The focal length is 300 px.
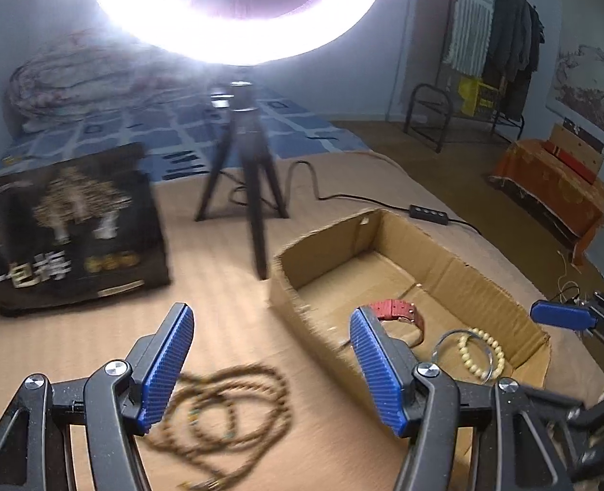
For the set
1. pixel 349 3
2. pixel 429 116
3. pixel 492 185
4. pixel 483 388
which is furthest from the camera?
pixel 429 116

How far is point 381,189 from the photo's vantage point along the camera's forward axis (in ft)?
1.684

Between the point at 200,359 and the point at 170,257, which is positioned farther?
the point at 170,257

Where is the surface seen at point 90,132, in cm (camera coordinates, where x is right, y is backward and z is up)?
(-58.2, -63.3, 31.7)

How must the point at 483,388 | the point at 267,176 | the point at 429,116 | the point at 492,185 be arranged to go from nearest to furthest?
the point at 483,388, the point at 267,176, the point at 492,185, the point at 429,116

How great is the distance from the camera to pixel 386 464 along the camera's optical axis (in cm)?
18.5

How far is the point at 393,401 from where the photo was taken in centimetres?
7.3

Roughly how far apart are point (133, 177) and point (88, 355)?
174mm

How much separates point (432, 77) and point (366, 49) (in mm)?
749

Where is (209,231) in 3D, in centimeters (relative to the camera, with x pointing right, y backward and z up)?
(-12.0, -37.2, 1.9)

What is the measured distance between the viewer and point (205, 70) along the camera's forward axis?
0.867m

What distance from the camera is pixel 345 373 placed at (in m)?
0.212

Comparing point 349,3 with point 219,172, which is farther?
point 219,172

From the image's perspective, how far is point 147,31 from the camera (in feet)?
0.553

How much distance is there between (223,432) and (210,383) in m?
0.045

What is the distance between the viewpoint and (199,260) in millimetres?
330

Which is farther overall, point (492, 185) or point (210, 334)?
point (492, 185)

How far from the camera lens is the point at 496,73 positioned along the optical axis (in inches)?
66.95

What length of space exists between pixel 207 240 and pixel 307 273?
138mm

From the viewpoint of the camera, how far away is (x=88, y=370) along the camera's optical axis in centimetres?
20.1

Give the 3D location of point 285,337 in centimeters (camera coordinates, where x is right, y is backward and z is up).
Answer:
(-1.4, -27.0, -8.6)

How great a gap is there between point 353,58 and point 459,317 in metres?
1.838

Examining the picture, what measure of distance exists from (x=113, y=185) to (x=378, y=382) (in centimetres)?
25.3
